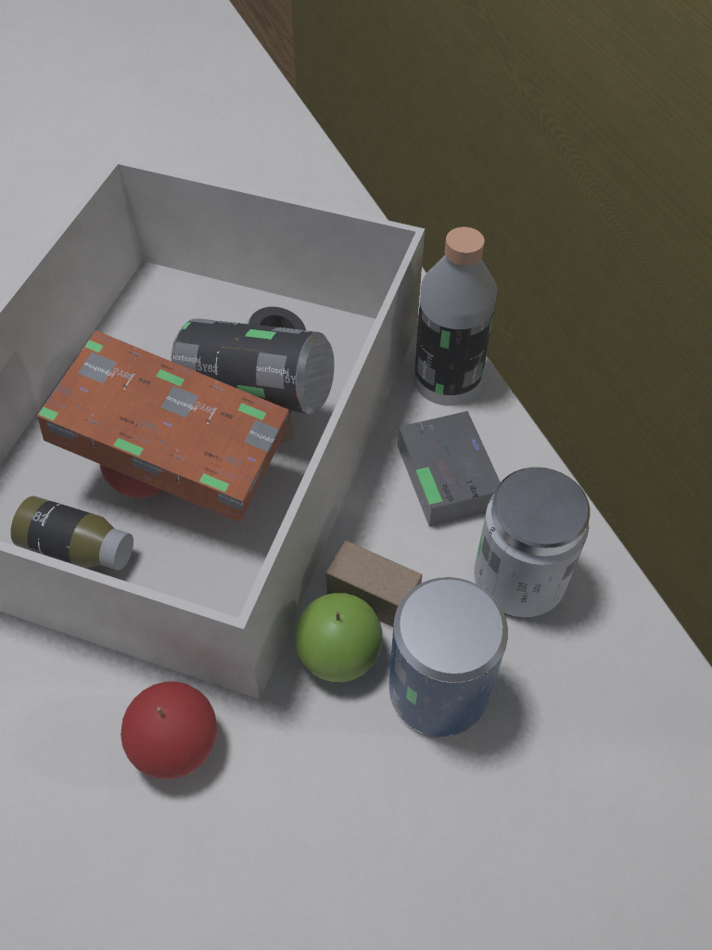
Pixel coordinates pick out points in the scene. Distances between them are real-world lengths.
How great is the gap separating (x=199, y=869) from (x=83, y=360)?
1.251 feet

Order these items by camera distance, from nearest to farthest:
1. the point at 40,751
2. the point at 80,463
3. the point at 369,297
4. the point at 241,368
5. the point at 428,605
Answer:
the point at 428,605 < the point at 40,751 < the point at 241,368 < the point at 80,463 < the point at 369,297

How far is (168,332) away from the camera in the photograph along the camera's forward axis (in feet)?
2.874

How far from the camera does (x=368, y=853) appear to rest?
60.7 centimetres

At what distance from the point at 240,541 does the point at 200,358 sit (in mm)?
152

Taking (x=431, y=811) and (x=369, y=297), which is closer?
(x=431, y=811)

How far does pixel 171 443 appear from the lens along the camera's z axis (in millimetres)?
683

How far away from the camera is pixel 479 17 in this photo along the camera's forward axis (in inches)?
46.98

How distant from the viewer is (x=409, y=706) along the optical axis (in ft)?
2.048

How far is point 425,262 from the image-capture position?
64.69 inches

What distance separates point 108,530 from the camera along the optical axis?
0.708 meters

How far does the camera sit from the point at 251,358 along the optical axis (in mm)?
714

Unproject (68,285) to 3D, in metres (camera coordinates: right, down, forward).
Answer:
(-0.258, -0.170, 0.812)

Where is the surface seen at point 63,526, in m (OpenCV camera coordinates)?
(-0.226, 0.040, 0.701)

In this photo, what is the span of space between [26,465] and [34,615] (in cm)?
15.6

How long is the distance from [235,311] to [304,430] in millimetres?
164

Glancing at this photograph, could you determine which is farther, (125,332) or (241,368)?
(125,332)
